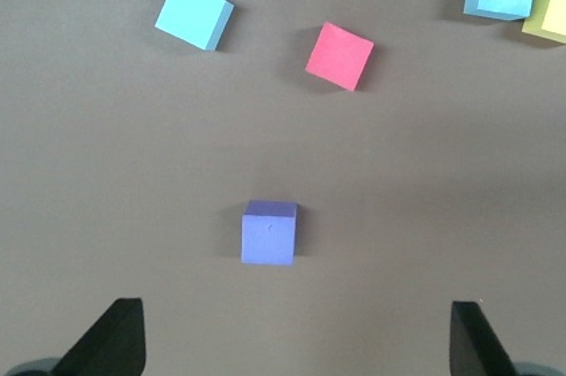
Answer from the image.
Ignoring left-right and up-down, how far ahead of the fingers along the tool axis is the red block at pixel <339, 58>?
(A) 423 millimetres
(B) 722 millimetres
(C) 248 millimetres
A
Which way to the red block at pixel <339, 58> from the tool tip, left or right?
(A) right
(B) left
A
